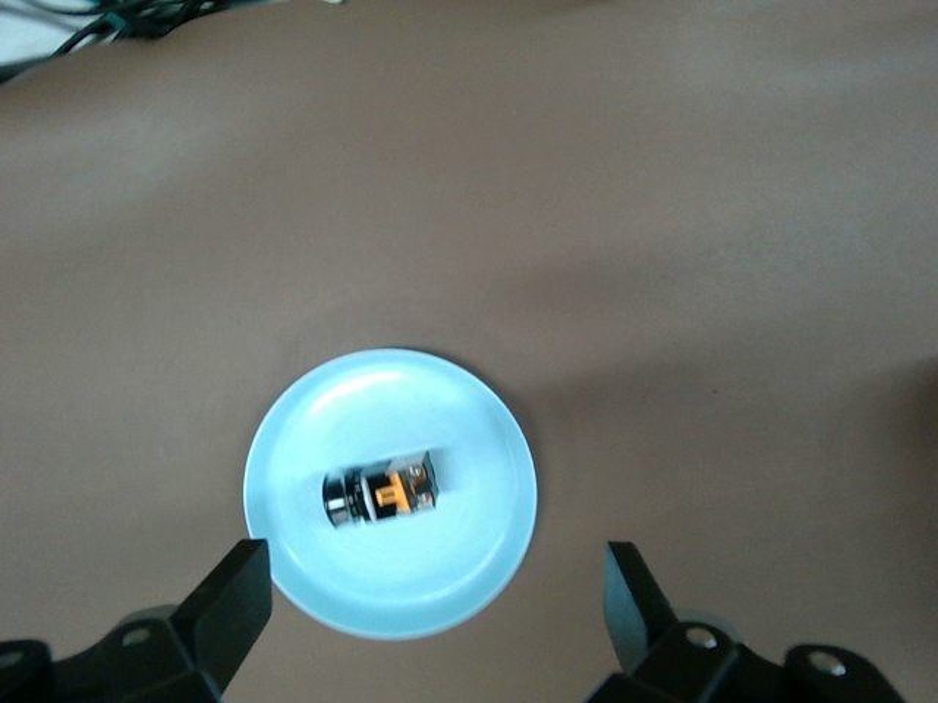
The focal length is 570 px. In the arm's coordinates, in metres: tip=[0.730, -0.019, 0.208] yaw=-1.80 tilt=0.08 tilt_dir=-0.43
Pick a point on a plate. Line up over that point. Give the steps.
Plate: pixel (293, 571)
Where the gripper would land: (453, 450)
Gap right in the image ≈ -0.104 m
Gap up in the image ≈ -0.078 m
Image right, in the arm's axes = (cos(yaw), sin(yaw)) = (cos(-1.80), sin(-1.80)) = (-0.227, -0.974)
Image up, in the arm's axes = (-sin(yaw), cos(yaw)) = (0.974, -0.227)
Move = gap right × image right + gap up × image up = -0.104 × (-0.227, -0.974) + (-0.078) × (0.974, -0.227) = (-0.052, 0.119) m
Target = tip + move = (0.730, -0.019) + (-0.052, 0.119) = (0.678, 0.100) m
Length of the move = √((-0.052)² + 0.119²) = 0.130 m
Lined up before the move (within 0.02 m)? 0.130 ≥ 0.02, so no
